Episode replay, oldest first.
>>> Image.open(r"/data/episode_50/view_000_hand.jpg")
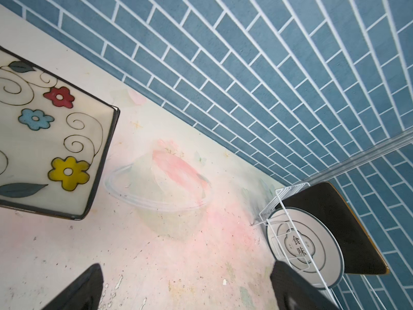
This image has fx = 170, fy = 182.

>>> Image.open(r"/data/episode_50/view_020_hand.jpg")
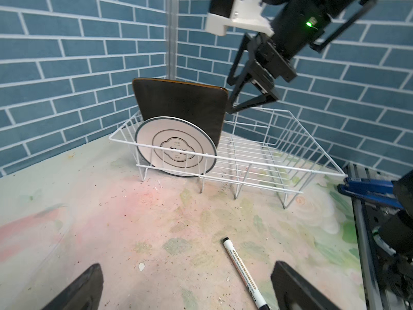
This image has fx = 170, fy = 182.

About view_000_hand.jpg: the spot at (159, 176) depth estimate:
36 cm
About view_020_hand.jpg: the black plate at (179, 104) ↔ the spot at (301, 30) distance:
23 cm
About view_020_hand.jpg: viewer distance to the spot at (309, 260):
32 cm
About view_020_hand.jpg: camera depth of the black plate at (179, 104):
37 cm
